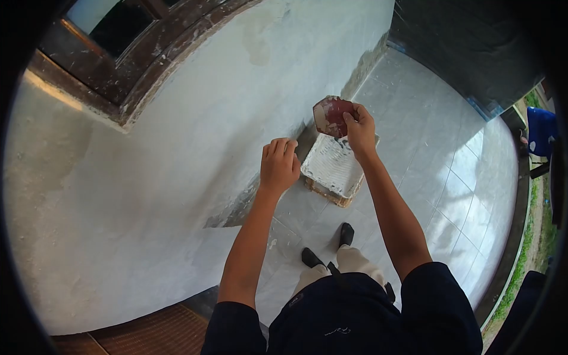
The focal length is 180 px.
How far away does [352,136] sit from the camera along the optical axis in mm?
334

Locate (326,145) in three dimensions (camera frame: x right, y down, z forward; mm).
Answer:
(217, -166, 907)

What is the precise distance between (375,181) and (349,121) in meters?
0.13

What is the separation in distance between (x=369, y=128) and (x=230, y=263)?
377 mm

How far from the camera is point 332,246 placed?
120.7 centimetres

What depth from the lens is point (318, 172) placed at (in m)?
0.87

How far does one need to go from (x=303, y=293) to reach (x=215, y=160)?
0.47 m

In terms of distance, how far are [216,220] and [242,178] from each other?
230 mm

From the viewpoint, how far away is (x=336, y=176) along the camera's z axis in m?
0.86

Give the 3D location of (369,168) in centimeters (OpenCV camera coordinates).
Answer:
(16.5, -1.9, 32.5)

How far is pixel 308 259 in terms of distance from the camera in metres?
1.21

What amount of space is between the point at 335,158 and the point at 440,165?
3.857 feet

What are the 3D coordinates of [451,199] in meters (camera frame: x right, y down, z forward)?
(1.468, 0.180, 1.085)

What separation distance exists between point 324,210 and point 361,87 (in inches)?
46.47

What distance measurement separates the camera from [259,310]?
1127mm

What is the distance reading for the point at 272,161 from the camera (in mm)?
409

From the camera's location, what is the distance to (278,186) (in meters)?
0.40

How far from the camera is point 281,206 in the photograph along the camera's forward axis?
4.523 feet
